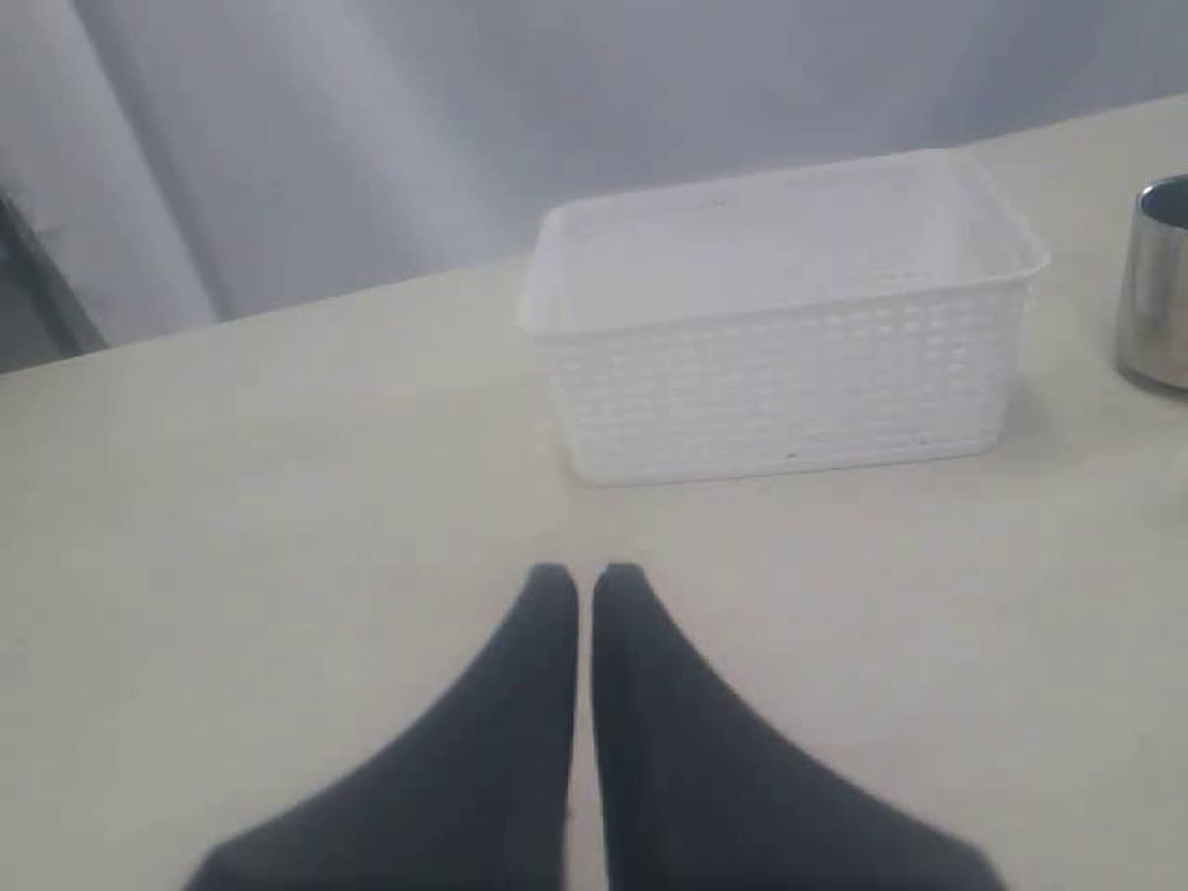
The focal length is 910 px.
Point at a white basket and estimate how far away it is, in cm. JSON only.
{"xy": [778, 335], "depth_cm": 36.9}
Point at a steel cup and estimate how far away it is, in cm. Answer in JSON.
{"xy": [1157, 283], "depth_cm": 39.0}
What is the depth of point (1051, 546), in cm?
35.1
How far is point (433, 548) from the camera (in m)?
0.42
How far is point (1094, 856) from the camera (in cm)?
25.6
